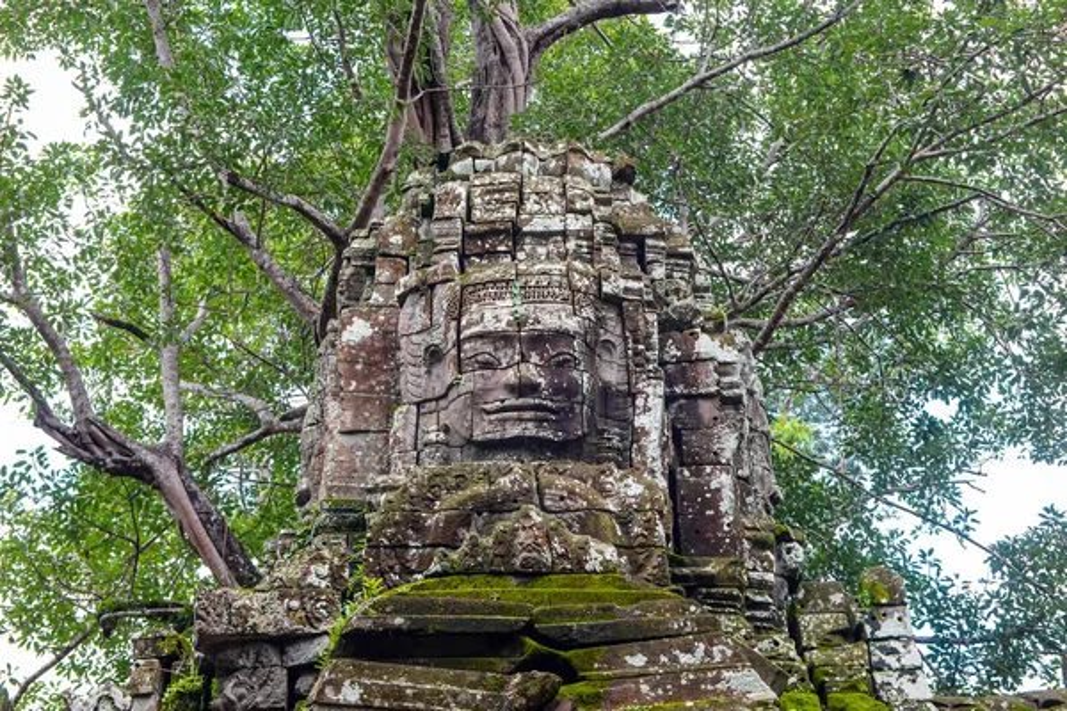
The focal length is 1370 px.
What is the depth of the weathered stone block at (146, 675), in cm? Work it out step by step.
Endpoints: (146, 658), (146, 696)
Physical size ≈ 25.7 cm
Size in pixels = 696 − 658 = 38 px
Distance from the camera = focal length × physical size ÷ size in pixels = 1370 × 25.7 ÷ 38 = 926.6 cm
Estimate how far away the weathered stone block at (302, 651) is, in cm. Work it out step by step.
Endpoints: (283, 651), (328, 643)
Physical size ≈ 28.5 cm
Size in pixels = √((328 − 283)² + (651 − 643)²) = 46 px
Distance from the camera = focal length × physical size ÷ size in pixels = 1370 × 28.5 ÷ 46 = 848.8 cm
